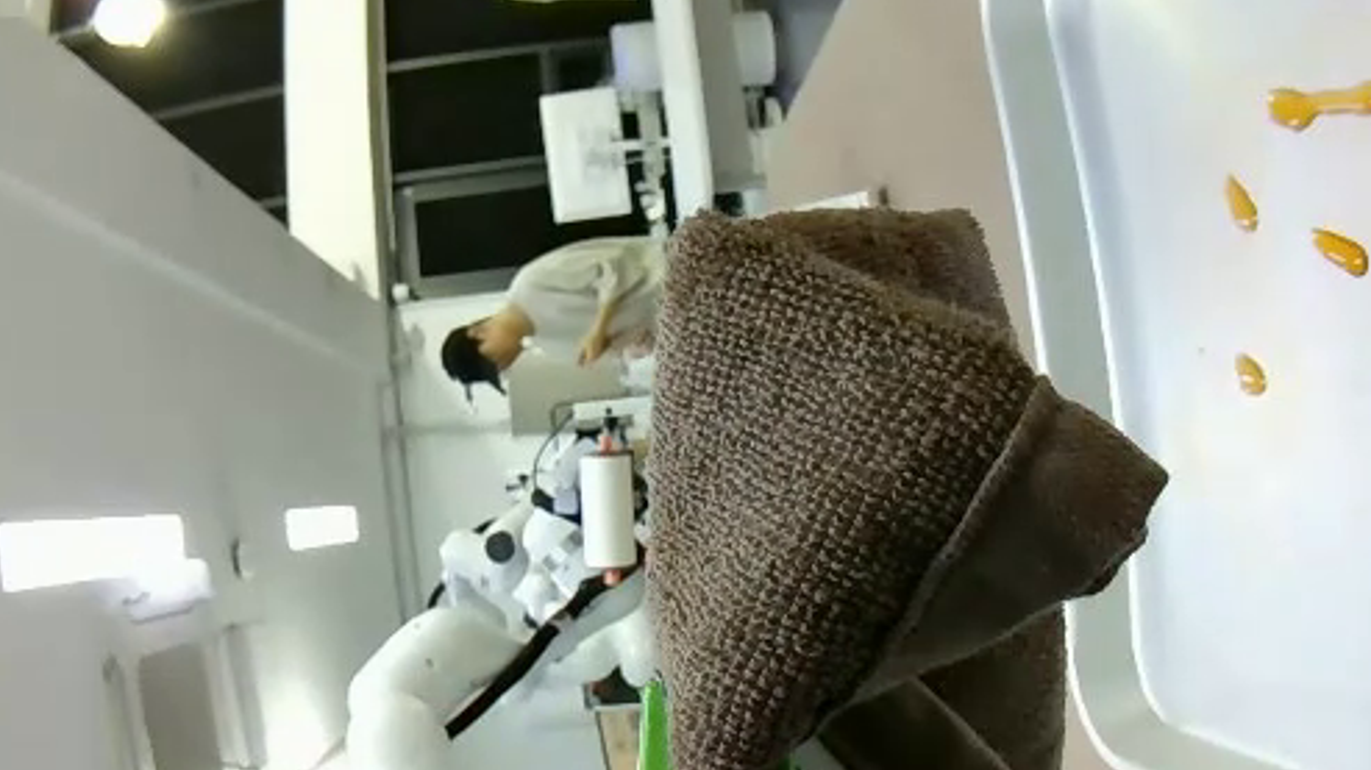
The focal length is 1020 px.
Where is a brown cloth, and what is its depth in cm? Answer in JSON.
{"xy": [885, 504], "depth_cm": 10.5}
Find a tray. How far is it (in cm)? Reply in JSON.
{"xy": [1325, 662], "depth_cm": 26.7}
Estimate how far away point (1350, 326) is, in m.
0.244
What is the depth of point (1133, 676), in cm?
38.3
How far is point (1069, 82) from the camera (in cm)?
39.5
